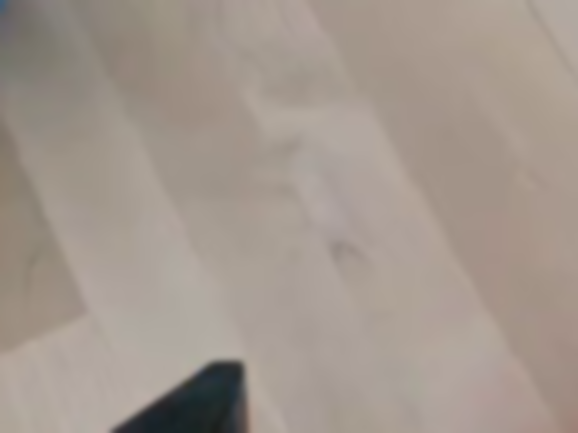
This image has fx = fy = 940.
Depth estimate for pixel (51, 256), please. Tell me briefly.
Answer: Its depth is about 35.8 cm.
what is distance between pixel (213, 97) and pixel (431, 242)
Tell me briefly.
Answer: 10.8 cm
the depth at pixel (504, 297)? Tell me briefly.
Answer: Looks like 37.0 cm.
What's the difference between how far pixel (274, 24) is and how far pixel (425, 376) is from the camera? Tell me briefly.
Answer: 5.7 cm more distance.
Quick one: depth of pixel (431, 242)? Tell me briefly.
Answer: Pixel (431, 242) sits about 37.7 cm away.
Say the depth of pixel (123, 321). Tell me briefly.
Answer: About 35.1 cm from the camera.
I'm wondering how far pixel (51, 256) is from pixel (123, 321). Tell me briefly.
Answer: That's roughly 3.7 cm.
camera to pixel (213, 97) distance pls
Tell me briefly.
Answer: 39.3 cm from the camera.
